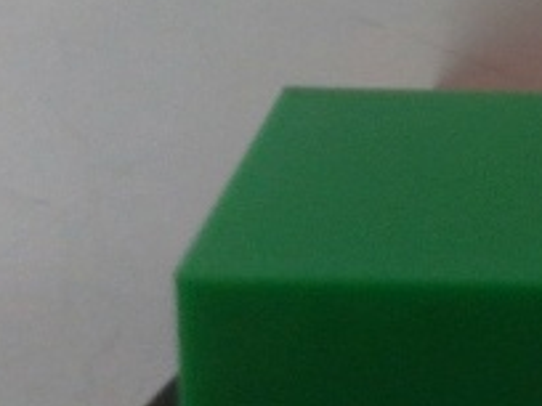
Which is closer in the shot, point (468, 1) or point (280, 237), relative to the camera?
point (280, 237)

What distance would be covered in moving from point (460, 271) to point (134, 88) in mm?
130

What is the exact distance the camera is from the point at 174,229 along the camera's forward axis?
0.680 ft

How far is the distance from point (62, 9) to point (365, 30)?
0.050m

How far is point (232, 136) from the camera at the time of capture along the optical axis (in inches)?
8.01

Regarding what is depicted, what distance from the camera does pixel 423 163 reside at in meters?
0.107

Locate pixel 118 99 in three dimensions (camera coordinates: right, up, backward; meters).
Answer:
(-0.025, 0.017, -0.206)

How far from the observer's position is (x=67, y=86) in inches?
8.13

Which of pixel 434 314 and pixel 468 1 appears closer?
pixel 434 314

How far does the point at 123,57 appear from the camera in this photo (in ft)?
0.670

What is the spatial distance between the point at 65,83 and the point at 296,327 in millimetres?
132

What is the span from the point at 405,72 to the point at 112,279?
0.061m

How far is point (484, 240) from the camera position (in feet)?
0.289

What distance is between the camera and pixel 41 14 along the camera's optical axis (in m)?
0.206

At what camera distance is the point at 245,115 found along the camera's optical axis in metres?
0.203

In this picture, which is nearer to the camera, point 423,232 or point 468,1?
point 423,232

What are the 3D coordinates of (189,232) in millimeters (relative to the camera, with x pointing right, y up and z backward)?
(-13, -5, -207)

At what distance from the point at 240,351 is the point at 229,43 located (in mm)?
123

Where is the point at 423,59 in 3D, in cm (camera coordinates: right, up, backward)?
(2.5, 2.4, -19.7)

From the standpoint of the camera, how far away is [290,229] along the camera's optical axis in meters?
0.092
